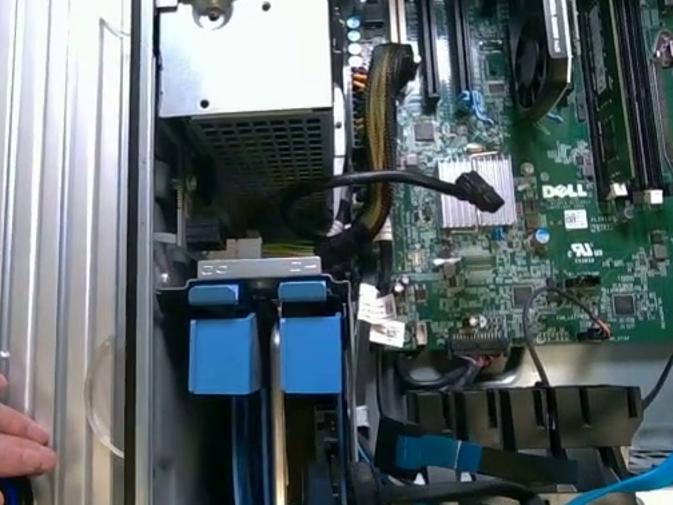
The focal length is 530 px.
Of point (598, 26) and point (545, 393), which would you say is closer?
point (545, 393)

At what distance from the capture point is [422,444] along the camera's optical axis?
0.132m

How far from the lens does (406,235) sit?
1.073 ft

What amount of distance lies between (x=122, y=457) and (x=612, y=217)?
342mm

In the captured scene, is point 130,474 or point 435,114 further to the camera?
point 435,114

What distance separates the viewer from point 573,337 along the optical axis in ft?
1.037

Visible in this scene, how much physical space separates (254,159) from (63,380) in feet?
0.720

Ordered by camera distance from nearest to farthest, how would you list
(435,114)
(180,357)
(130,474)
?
(130,474)
(180,357)
(435,114)

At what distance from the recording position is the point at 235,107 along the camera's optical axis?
187 millimetres

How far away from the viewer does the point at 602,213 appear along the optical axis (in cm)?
33.0

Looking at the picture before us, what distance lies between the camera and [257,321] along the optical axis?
18.9cm

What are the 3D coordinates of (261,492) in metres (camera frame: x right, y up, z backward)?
(-0.028, -0.090, -0.192)

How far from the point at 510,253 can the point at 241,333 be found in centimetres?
20.2

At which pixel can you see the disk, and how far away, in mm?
[311, 342], 180 mm

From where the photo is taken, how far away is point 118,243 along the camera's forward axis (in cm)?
35.3

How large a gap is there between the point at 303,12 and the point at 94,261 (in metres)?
0.239

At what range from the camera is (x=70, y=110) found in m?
0.371

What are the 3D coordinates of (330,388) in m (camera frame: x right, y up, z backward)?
(-0.002, -0.046, -0.177)
